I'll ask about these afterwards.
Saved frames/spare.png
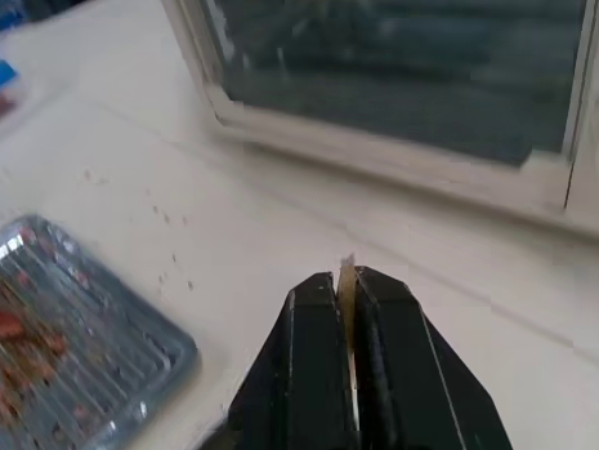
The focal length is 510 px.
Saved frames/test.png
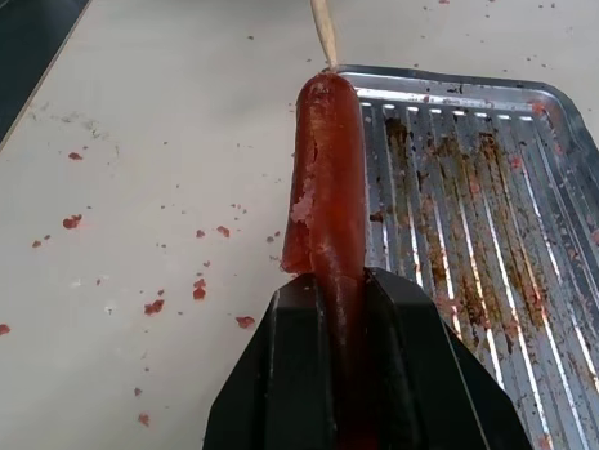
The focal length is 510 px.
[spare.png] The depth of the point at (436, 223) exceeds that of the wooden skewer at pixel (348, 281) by 218 mm.
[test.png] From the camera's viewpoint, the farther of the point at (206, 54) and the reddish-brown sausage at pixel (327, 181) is the point at (206, 54).
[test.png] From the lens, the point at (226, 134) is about 244 mm away.
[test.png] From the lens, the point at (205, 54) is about 277 mm away.
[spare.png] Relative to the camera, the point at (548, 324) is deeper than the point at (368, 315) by 163 mm.
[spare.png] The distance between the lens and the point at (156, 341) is 281 mm.
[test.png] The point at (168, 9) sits 299 mm from the camera.
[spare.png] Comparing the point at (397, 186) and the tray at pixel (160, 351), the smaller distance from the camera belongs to the tray at pixel (160, 351).
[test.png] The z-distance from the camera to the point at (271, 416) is 61 mm.
